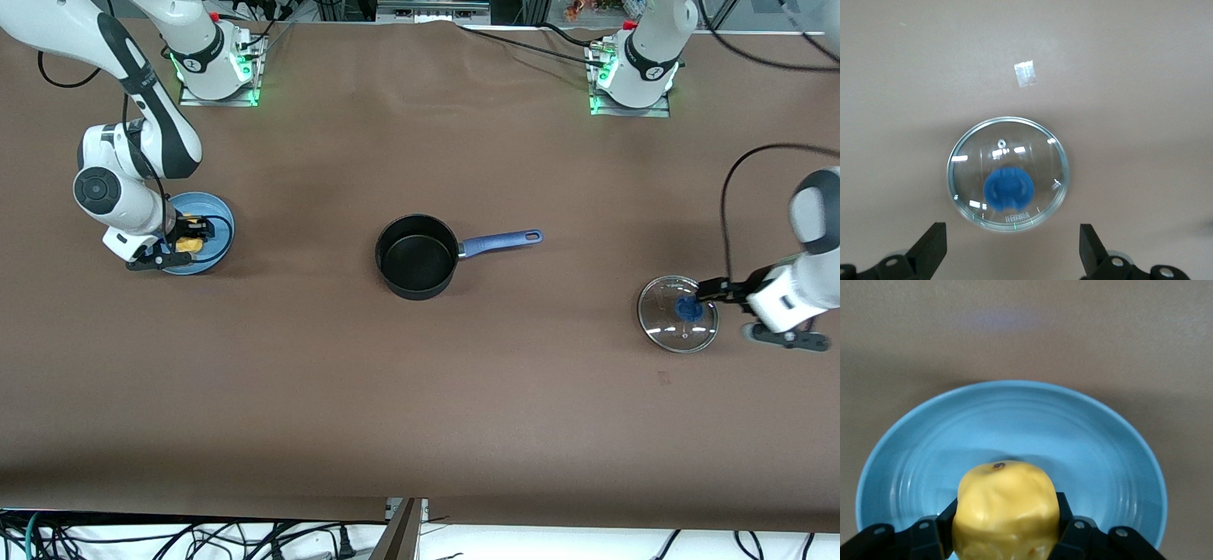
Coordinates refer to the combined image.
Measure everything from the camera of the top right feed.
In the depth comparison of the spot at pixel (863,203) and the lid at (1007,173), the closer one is the lid at (1007,173).
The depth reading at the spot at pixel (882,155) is three hundred two millimetres.
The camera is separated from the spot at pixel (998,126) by three hundred eight millimetres.
